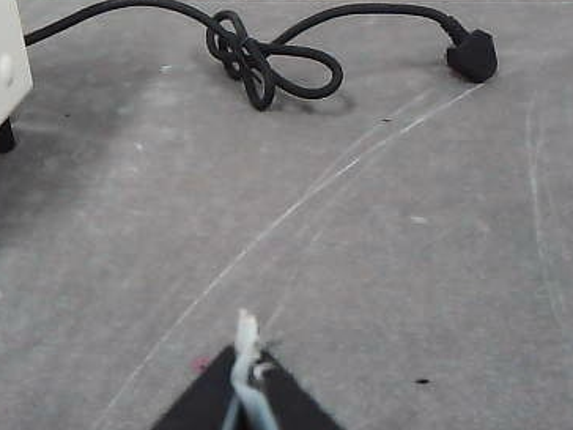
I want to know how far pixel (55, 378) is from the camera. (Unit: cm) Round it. 28 centimeters
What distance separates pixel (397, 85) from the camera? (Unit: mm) 532 millimeters
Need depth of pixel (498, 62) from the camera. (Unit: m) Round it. 0.57 meters
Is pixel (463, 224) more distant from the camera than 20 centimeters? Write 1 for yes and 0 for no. 1
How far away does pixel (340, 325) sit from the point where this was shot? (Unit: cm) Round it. 31 centimeters
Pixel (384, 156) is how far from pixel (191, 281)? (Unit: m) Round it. 0.16 meters
